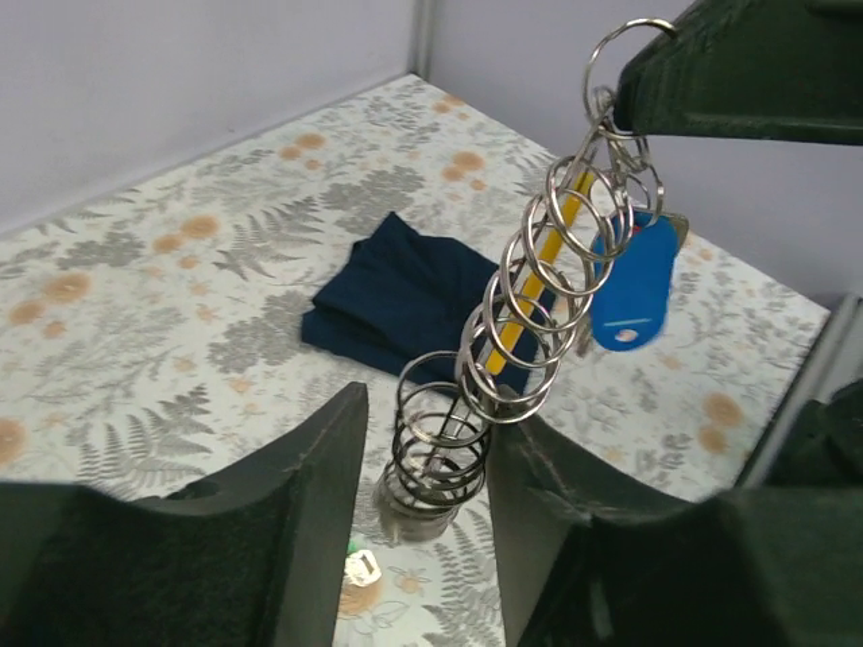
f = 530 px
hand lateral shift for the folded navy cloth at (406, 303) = left 23mm
